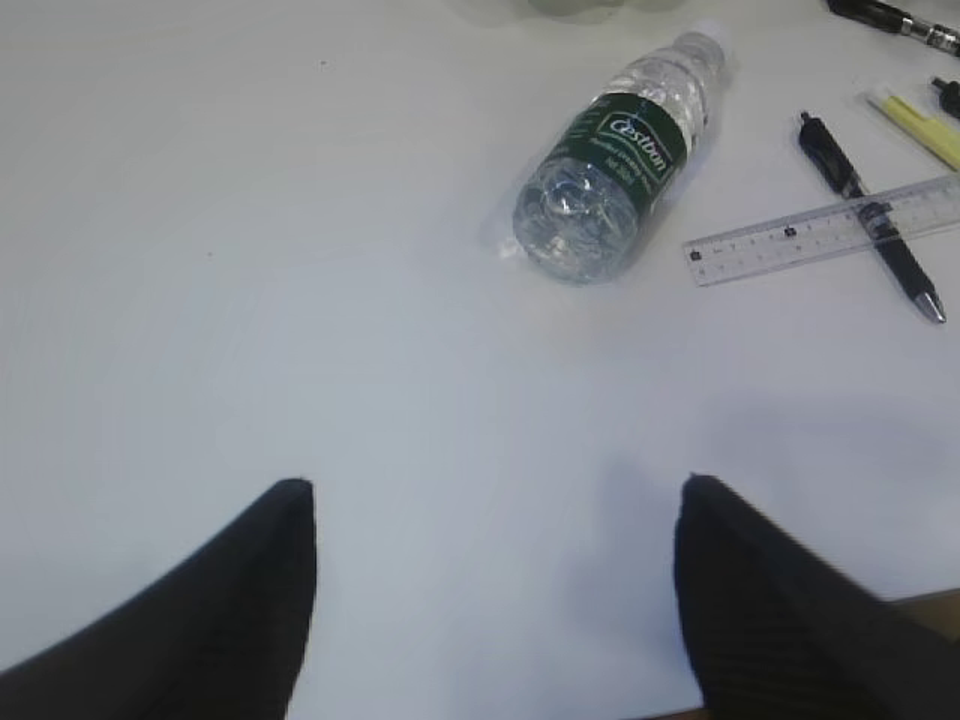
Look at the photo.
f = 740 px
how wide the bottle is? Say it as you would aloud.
six centimetres

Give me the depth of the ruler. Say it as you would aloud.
thirty-nine centimetres

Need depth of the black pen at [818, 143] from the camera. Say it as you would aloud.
forty-two centimetres

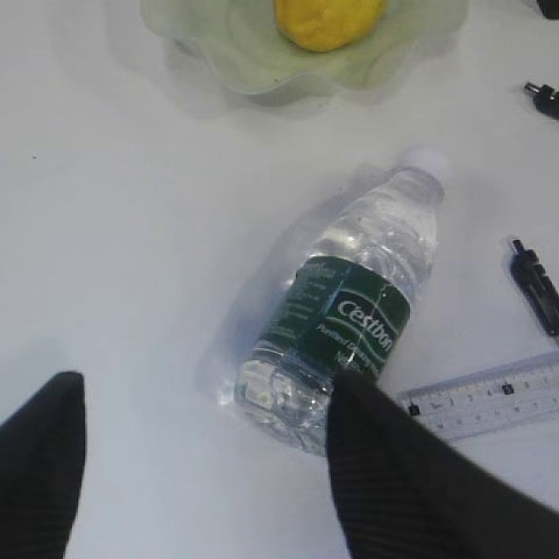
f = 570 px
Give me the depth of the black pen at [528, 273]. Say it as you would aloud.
thirty-three centimetres

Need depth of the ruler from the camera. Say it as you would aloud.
thirty-one centimetres

